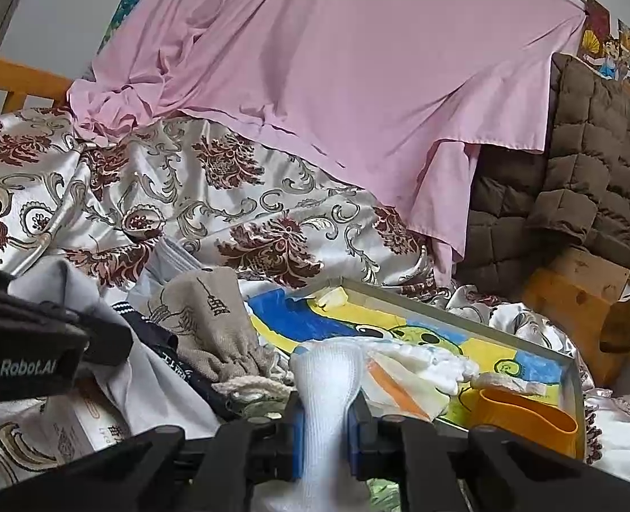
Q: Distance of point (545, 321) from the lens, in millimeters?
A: 580
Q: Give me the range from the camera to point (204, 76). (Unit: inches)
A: 42
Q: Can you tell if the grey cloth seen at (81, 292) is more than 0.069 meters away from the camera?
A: Yes.
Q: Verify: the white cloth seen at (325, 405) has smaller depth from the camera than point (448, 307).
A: Yes.
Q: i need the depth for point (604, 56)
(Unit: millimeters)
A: 1154
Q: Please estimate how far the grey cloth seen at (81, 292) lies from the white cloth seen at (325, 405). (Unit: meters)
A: 0.10
